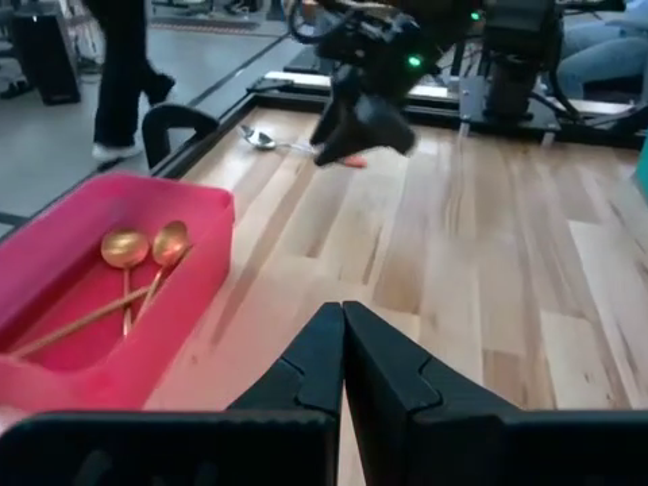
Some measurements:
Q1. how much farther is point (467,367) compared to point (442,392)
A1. 9.1 inches

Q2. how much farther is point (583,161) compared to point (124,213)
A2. 7.1 inches

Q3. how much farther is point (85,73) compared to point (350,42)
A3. 123.9 inches

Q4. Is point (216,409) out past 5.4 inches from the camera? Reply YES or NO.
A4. YES

